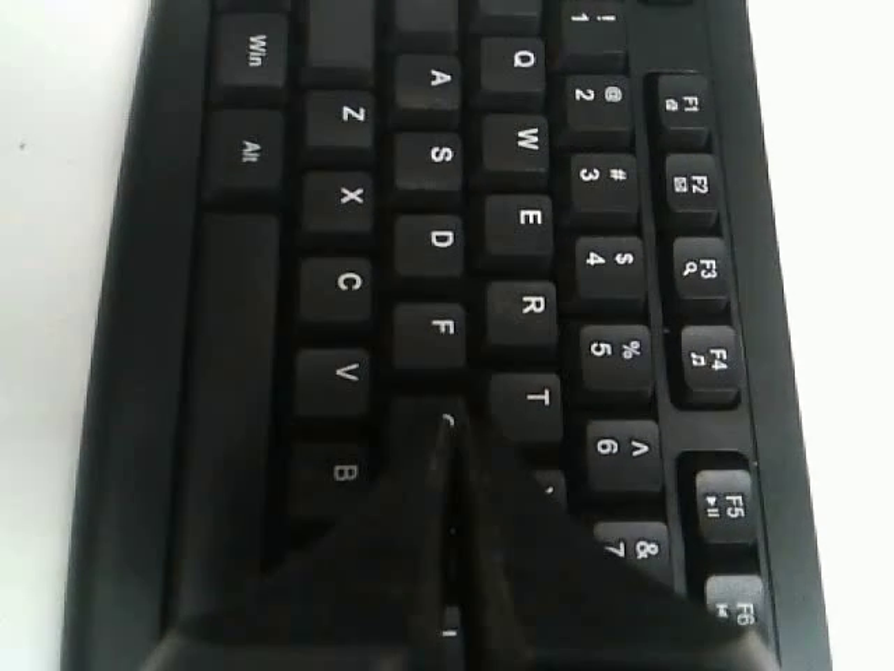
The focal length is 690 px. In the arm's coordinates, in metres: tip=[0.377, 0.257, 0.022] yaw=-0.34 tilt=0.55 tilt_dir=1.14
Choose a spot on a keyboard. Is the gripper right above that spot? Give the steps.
Keyboard: at (396, 210)
Going straight down, the gripper lands at: (450, 495)
Gap right in the image ≈ -0.011 m
Gap up in the image ≈ 0.056 m
Image right, in the arm's axes = (cos(yaw), sin(yaw)) = (cos(-0.34), sin(-0.34)) = (0.943, -0.333)
Image up, in the arm's axes = (-sin(yaw), cos(yaw)) = (0.333, 0.943)
Move = gap right * image right + gap up * image up = -0.011 * (0.943, -0.333) + 0.056 * (0.333, 0.943) = (0.008, 0.056) m
Goal = tip + move = (0.377, 0.257) + (0.008, 0.056) = (0.385, 0.313) m
Length of the move = sqrt(0.008^2 + 0.056^2) = 0.057 m
Lined up (within 0.02 m)? 0.057 >= 0.02, so no
